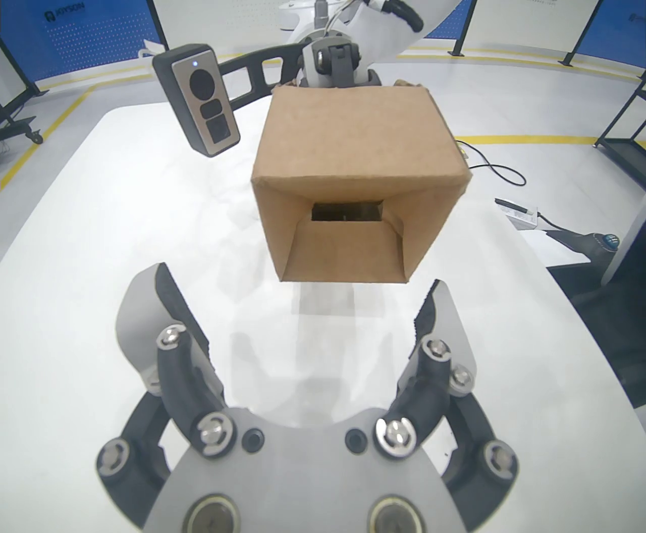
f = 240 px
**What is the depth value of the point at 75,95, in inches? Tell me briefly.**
The point at 75,95 sits 82.3 inches from the camera.

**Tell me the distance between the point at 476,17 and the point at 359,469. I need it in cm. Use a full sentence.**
The actual distance between the point at 476,17 and the point at 359,469 is close to 388.8 centimeters.

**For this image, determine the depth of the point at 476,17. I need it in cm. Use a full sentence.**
The range from the camera to the point at 476,17 is 224.4 centimeters.

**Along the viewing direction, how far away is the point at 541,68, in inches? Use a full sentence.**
Measured from the camera, the point at 541,68 is 89.8 inches away.

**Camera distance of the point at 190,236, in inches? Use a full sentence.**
The distance from the camera to the point at 190,236 is 10.3 inches.

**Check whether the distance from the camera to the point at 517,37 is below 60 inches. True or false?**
false

